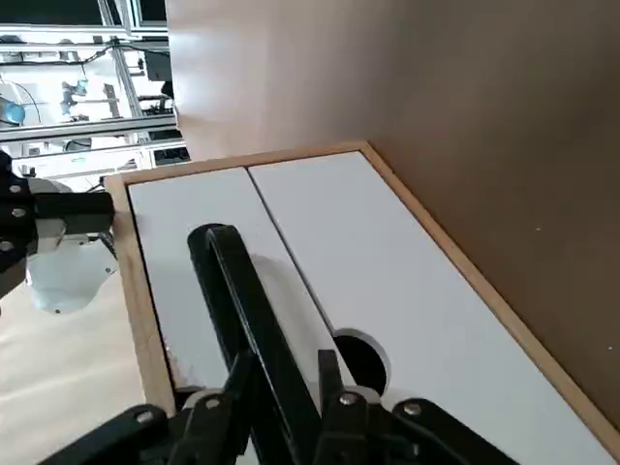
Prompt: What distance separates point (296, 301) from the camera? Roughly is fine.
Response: 0.21 m

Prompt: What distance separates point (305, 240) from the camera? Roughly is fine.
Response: 0.24 m

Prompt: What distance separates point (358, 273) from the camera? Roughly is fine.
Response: 0.23 m

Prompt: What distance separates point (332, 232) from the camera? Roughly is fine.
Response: 0.25 m

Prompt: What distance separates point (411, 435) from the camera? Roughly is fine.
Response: 0.10 m

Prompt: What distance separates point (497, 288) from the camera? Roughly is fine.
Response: 0.24 m

